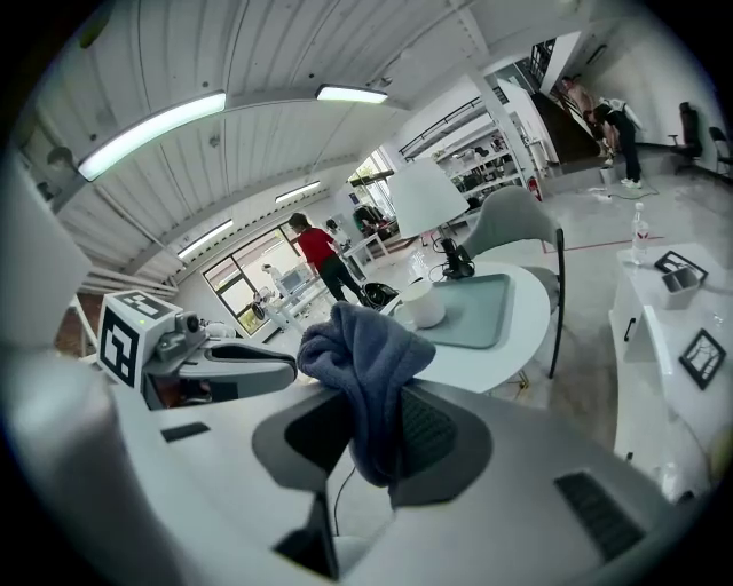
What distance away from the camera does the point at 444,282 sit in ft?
1.704

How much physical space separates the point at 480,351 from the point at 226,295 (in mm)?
5219

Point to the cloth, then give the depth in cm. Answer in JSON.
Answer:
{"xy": [365, 364], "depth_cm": 9.2}

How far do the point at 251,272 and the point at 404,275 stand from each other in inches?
153.84

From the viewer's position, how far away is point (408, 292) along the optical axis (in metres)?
0.417

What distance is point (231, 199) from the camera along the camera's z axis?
237.5 cm

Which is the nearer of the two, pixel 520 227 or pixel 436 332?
pixel 436 332

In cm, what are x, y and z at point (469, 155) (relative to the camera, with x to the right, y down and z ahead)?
(173.4, -241.9, 235.5)

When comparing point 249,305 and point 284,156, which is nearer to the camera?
point 284,156

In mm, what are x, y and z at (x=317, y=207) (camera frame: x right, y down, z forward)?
(-1561, -2417, 4615)

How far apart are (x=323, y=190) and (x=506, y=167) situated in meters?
4.596

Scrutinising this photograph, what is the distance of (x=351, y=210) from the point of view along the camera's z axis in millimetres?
4870

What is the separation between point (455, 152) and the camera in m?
2.528

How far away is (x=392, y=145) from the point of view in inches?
154.53

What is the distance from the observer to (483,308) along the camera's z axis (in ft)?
1.133

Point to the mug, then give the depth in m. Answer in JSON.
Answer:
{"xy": [420, 303], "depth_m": 0.382}

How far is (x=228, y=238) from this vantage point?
3.634 meters

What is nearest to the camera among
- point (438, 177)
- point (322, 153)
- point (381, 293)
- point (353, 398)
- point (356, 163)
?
point (353, 398)

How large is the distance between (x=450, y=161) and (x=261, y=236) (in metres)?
4.839
